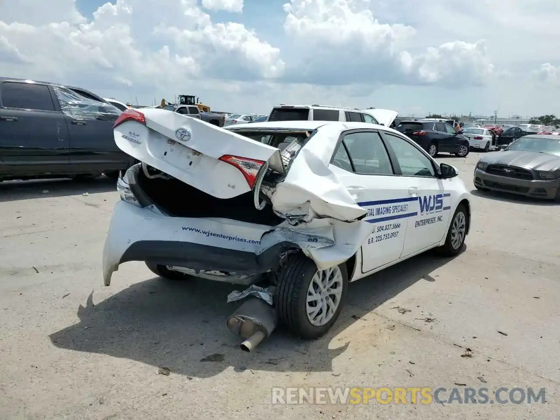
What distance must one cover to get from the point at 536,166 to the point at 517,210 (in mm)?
1707

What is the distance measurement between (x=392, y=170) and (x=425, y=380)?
2046mm

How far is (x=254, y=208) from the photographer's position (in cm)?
414

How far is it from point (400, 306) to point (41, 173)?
6946 millimetres

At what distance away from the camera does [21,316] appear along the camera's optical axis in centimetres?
372

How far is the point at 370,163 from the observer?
162 inches

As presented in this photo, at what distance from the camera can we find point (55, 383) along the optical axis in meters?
2.83

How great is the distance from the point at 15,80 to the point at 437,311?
8007 mm

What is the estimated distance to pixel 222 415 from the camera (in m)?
2.59

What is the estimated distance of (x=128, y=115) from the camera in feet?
11.1

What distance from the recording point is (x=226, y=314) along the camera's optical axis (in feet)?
12.7

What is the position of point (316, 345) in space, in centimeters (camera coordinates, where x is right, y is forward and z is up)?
(27, 341, -103)

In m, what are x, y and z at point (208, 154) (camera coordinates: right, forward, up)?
(-0.49, 3.06, 0.38)

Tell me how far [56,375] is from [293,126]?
2.67 metres

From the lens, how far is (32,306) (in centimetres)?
391

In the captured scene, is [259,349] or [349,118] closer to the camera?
[259,349]

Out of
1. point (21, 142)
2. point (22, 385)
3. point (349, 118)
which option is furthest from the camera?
point (349, 118)

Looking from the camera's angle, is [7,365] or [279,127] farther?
[279,127]

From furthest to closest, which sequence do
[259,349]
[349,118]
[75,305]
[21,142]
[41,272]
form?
[349,118] > [21,142] > [41,272] > [75,305] > [259,349]

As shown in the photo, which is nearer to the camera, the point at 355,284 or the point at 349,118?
the point at 355,284

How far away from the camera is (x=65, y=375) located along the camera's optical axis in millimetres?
2928

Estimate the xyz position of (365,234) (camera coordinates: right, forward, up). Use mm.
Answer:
(665, 3500, -189)

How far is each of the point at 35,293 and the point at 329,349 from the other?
2.78m
